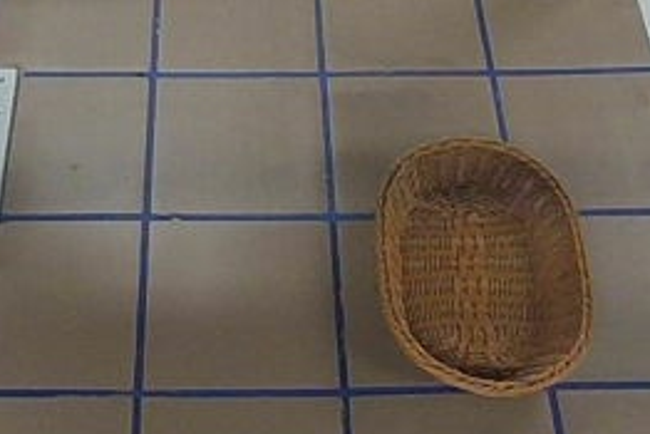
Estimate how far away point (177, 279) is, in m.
1.14
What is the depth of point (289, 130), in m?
1.25
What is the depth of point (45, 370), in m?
1.08
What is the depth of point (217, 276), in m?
1.14
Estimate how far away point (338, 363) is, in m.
1.08
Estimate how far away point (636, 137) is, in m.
1.24
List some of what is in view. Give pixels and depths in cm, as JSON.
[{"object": "woven wicker basket", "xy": [485, 259], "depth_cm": 112.9}]
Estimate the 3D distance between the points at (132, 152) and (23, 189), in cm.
15.3
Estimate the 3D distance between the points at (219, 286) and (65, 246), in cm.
20.5
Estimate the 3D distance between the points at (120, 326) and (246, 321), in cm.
15.3
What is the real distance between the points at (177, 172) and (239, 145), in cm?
9.4
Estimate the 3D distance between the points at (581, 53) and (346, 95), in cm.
34.9
